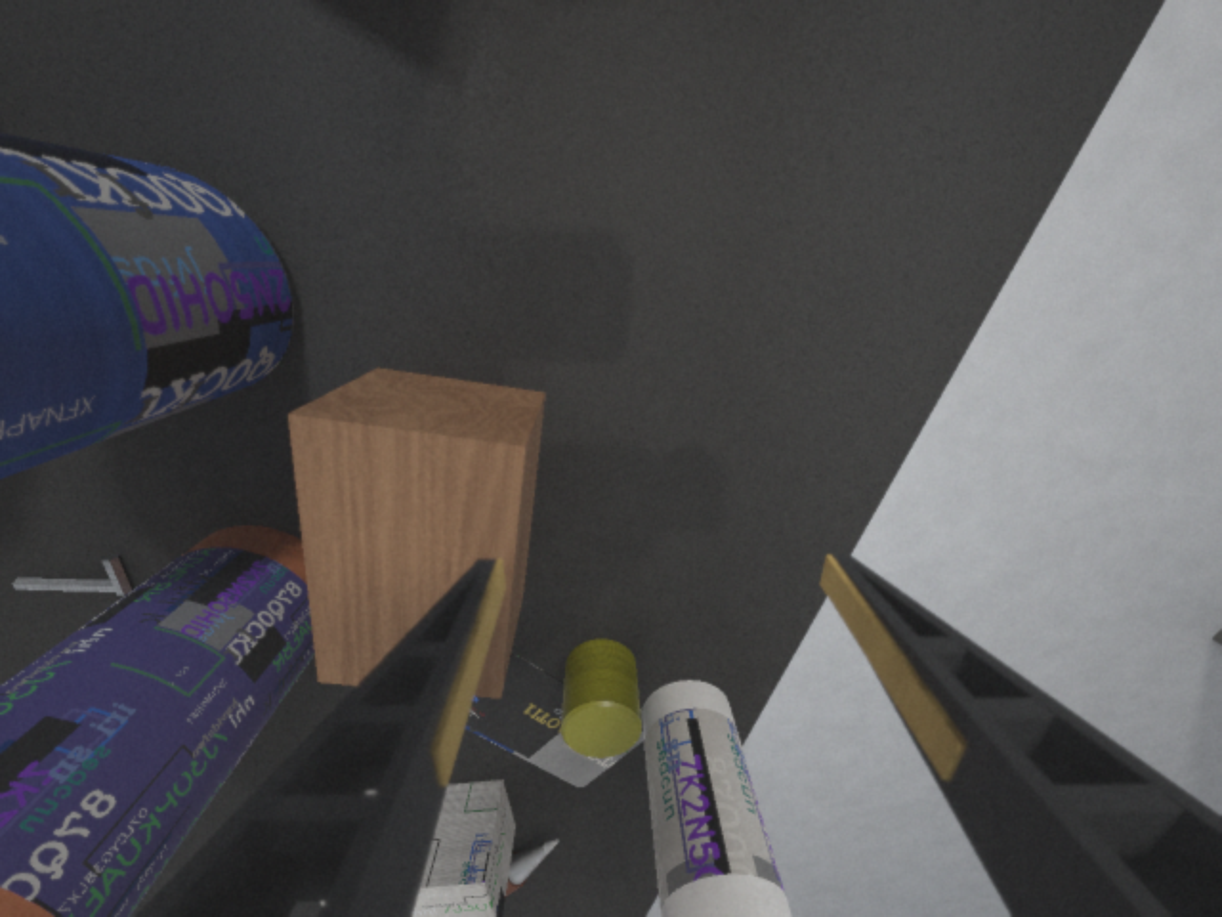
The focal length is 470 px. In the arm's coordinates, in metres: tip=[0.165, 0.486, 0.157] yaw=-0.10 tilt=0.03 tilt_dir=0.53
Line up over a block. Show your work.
Block: pixel (411, 509)
Going straight down, the gripper lands at: (631, 419)
Offset right in the image: about -0.063 m
Offset up in the image: about -0.007 m
Image right, in the arm's axes = (cos(yaw), sin(yaw)) = (cos(-0.10), sin(-0.10)) = (0.995, -0.100)
Image up, in the arm's axes = (-sin(yaw), cos(yaw)) = (0.100, 0.995)
Move = offset right * image right + offset up * image up = -0.063 * (0.995, -0.100) + (-0.007) * (0.100, 0.995) = (-0.063, -0.001) m
Goal = tip + move = (0.165, 0.486) + (-0.063, -0.001) = (0.102, 0.485) m
Distance to move = sqrt((-0.063)^2 + (-0.001)^2) = 0.063 m
Lined up before the move (within 0.02 m)? 0.063 >= 0.02, so no
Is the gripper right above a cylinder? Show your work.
Cylinder: pixel (600, 700)
Going straight down, the gripper lands at: (631, 419)
Offset right in the image: about -0.013 m
Offset up in the image: about -0.103 m
Image right, in the arm's axes = (cos(yaw), sin(yaw)) = (cos(-0.10), sin(-0.10)) = (0.995, -0.100)
Image up, in the arm's axes = (-sin(yaw), cos(yaw)) = (0.100, 0.995)
Move = offset right * image right + offset up * image up = -0.013 * (0.995, -0.100) + (-0.103) * (0.100, 0.995) = (-0.023, -0.101) m
Goal = tip + move = (0.165, 0.486) + (-0.023, -0.101) = (0.142, 0.385) m
Distance to move = sqrt((-0.023)^2 + (-0.101)^2) = 0.104 m
Lined up (within 0.02 m)? 0.104 >= 0.02, so no
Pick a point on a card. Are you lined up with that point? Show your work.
Card: pixel (533, 725)
Going straight down, the gripper lands at: (631, 419)
Offset right in the image: about -0.047 m
Offset up in the image: about -0.157 m
Image right, in the arm's axes = (cos(yaw), sin(yaw)) = (cos(-0.10), sin(-0.10)) = (0.995, -0.100)
Image up, in the arm's axes = (-sin(yaw), cos(yaw)) = (0.100, 0.995)
Move = offset right * image right + offset up * image up = -0.047 * (0.995, -0.100) + (-0.157) * (0.100, 0.995) = (-0.062, -0.152) m
Goal = tip + move = (0.165, 0.486) + (-0.062, -0.152) = (0.103, 0.334) m
Distance to move = sqrt((-0.062)^2 + (-0.152)^2) = 0.164 m
Lined up (within 0.02 m)? 0.164 >= 0.02, so no
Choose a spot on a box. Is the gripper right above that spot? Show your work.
Box: pixel (468, 853)
Going straight down, the gripper lands at: (631, 419)
Offset right in the image: about -0.075 m
Offset up in the image: about -0.200 m
Image right, in the arm's axes = (cos(yaw), sin(yaw)) = (cos(-0.10), sin(-0.10)) = (0.995, -0.100)
Image up, in the arm's axes = (-sin(yaw), cos(yaw)) = (0.100, 0.995)
Move = offset right * image right + offset up * image up = -0.075 * (0.995, -0.100) + (-0.200) * (0.100, 0.995) = (-0.095, -0.192) m
Goal = tip + move = (0.165, 0.486) + (-0.095, -0.192) = (0.070, 0.294) m
Distance to move = sqrt((-0.095)^2 + (-0.192)^2) = 0.214 m
Lined up (within 0.02 m)? 0.214 >= 0.02, so no
